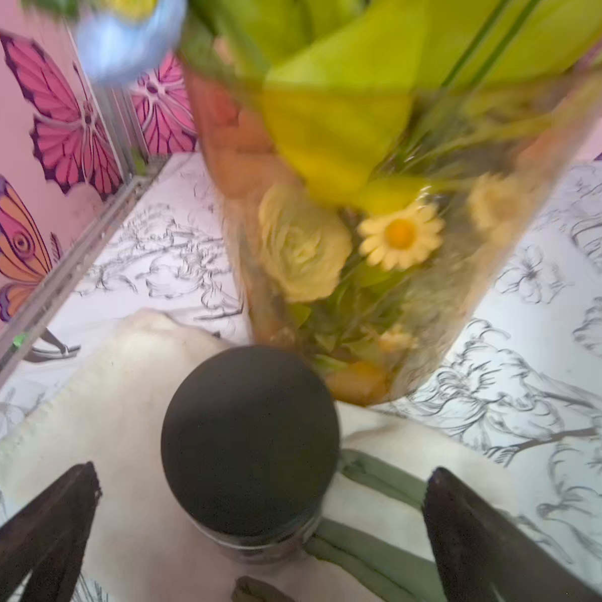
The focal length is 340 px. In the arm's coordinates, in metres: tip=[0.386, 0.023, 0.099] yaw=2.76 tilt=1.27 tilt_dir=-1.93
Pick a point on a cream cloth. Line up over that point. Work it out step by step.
Cream cloth: at (108, 417)
Going straight down, the gripper lands at: (268, 514)
Gap right in the picture ~ -0.101 m
Gap up in the picture ~ 0.066 m
Picture right, in the arm's axes = (cos(yaw), sin(yaw)) = (cos(2.76), sin(2.76)) = (-0.928, 0.372)
Picture up, in the arm's axes = (-sin(yaw), cos(yaw)) = (-0.372, -0.928)
Move = gap right * picture right + gap up * picture up = -0.101 * (-0.928, 0.372) + 0.066 * (-0.372, -0.928) = (0.069, -0.099) m
Goal = tip + move = (0.386, 0.023) + (0.069, -0.099) = (0.455, -0.076) m
Distance to move = sqrt(0.069**2 + (-0.099)**2) = 0.121 m
Lined up to begin with (within 0.02 m)? 0.121 >= 0.02, so no
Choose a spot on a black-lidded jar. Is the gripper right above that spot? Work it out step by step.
Black-lidded jar: at (250, 443)
Going straight down, the gripper lands at: (268, 514)
Gap right in the picture ~ -0.006 m
Gap up in the picture ~ 0.021 m
Picture right, in the arm's axes = (cos(yaw), sin(yaw)) = (cos(2.76), sin(2.76)) = (-0.928, 0.372)
Picture up, in the arm's axes = (-sin(yaw), cos(yaw)) = (-0.372, -0.928)
Move = gap right * picture right + gap up * picture up = -0.006 * (-0.928, 0.372) + 0.021 * (-0.372, -0.928) = (-0.002, -0.022) m
Goal = tip + move = (0.386, 0.023) + (-0.002, -0.022) = (0.384, 0.001) m
Distance to move = sqrt((-0.002)**2 + (-0.022)**2) = 0.022 m
Lined up (within 0.02 m)? 0.022 >= 0.02, so no
